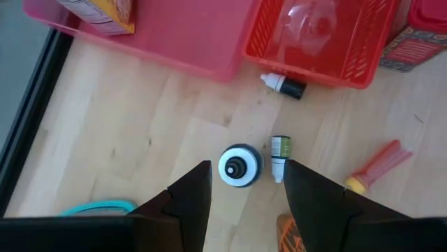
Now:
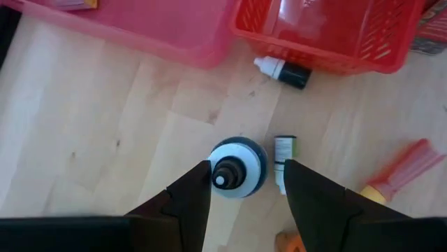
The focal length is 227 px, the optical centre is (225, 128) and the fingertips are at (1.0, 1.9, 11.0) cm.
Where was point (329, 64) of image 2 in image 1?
[318, 81]
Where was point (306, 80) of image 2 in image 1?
[302, 92]
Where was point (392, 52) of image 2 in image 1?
[364, 74]
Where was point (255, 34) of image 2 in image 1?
[261, 59]
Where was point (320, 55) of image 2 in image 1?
[310, 76]
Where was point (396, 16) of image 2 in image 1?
[366, 50]
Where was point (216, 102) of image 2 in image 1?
[229, 109]
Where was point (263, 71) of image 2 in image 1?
[268, 85]
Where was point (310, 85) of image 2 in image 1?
[306, 95]
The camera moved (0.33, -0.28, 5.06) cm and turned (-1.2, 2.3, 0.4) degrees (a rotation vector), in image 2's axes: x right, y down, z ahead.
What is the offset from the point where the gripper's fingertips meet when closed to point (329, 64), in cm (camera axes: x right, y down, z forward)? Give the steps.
Match in image 1: (318, 81)
Lens distortion: small
Without the rotation = (318, 81) rotated by (1.2, -2.3, -0.4) degrees = (308, 76)
Disparity in x = 308 - 329 = -21 px
Pixels from centre = 308 - 225 = 83 px
Depth = (focal length * move right - pixels from centre * move ahead) / disparity = (227 * 0.33 - 83 * 5.06) / (-21) = (74.91 - 419.98) / (-21) = -345.07 / (-21) = 16.4 cm
Right of the camera = (x - centre x) * depth / focal length = (329 - 225) * 16.4 / 227 = 7.5 cm
Down from the camera = (y - centre y) * depth / focal length = (64 - 128) * 16.4 / 227 = -4.6 cm
From the fingertips = (right, down, depth) - fingertips = (7.5, -4.6, 16.4) - (1.0, 1.9, 11.0) = (6.5, -6.5, 5.4) cm
Would closing now pinch that exact spot? no
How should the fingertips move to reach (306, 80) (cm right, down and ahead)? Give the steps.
Match in image 1: (302, 92)
Lens distortion: small
Without the rotation = (302, 92) rotated by (1.2, -2.3, -0.4) degrees = (292, 87)
Disparity in x = 292 - 306 = -14 px
Pixels from centre = 292 - 225 = 67 px
Depth = (focal length * move right - pixels from centre * move ahead) / disparity = (227 * 0.33 - 67 * 5.06) / (-14) = (74.91 - 339.02) / (-14) = -264.11 / (-14) = 18.9 cm
Right of the camera: about 6.9 cm
Down from the camera: about -4.0 cm
From the fingertips = (right, down, depth) - fingertips = (6.9, -4.0, 18.9) - (1.0, 1.9, 11.0) = (5.9, -5.9, 7.9) cm
Would closing now pinch that exact spot? no
